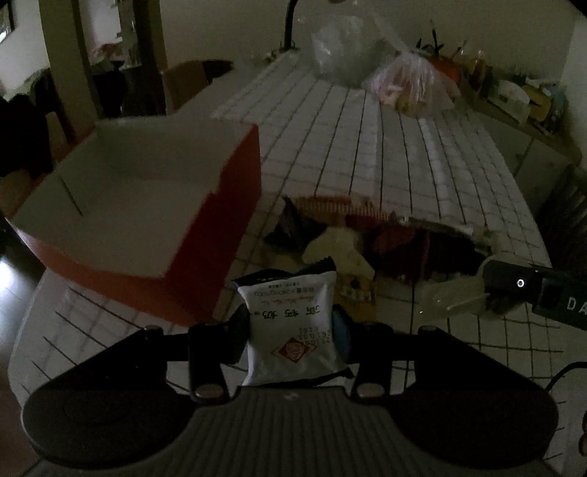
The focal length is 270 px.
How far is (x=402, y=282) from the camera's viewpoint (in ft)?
0.964

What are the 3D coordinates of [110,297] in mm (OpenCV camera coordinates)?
(-201, 59, 254)

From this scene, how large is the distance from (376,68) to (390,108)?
146mm

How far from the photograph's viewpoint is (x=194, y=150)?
33.4 cm

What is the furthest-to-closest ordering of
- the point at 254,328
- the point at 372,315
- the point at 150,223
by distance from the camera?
1. the point at 150,223
2. the point at 372,315
3. the point at 254,328

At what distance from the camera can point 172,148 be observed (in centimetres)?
33.6

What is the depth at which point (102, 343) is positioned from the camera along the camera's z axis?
0.759 ft

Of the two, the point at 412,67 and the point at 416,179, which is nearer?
the point at 416,179

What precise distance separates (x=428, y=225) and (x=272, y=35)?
1033 mm

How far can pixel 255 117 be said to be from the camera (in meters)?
0.522

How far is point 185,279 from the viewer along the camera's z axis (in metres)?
0.196

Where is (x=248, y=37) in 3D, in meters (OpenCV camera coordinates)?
(-0.180, -0.860, 0.897)

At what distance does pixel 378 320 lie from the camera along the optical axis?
266 millimetres

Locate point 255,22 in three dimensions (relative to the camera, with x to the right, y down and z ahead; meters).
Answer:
(-0.144, -0.899, 0.839)

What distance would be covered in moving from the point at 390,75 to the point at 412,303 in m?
0.557

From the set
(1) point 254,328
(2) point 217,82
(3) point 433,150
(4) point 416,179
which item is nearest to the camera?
(1) point 254,328

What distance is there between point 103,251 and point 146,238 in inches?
2.62

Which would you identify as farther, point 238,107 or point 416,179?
point 238,107

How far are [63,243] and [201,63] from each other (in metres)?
0.759

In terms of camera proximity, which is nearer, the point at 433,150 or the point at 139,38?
the point at 433,150

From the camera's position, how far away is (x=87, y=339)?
231 mm

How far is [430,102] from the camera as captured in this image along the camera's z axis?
52.9 cm

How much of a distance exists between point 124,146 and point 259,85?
0.438 m
